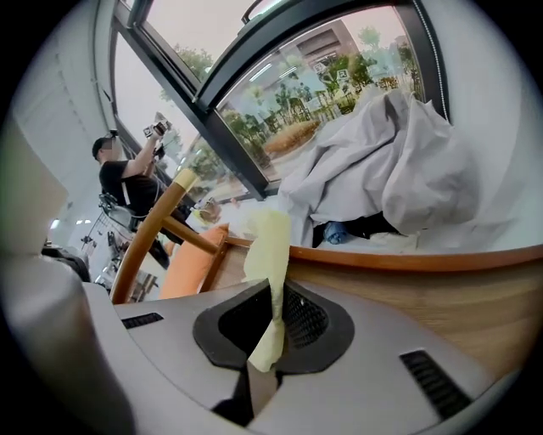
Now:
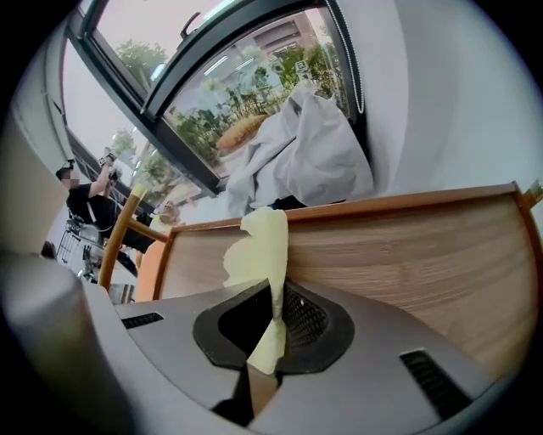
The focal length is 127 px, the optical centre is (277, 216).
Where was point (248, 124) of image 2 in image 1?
[297, 129]
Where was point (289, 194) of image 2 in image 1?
[376, 211]
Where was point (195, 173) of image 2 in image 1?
[244, 173]
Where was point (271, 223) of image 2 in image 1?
moved
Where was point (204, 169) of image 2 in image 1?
[254, 169]
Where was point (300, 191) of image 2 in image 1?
[403, 211]
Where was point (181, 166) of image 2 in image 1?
[230, 163]
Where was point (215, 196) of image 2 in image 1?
[262, 200]
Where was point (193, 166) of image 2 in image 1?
[243, 165]
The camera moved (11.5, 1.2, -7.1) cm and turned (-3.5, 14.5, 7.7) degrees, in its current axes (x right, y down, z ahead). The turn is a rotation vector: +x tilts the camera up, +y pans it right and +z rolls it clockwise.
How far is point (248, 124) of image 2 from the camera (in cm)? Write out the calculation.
Same point in image 1: (297, 129)
Lens distortion: too large to triangulate
Depth: about 112.0 cm
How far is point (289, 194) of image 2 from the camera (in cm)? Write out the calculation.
Same point in image 1: (376, 211)
Lens distortion: too large to triangulate
Depth: about 35.2 cm
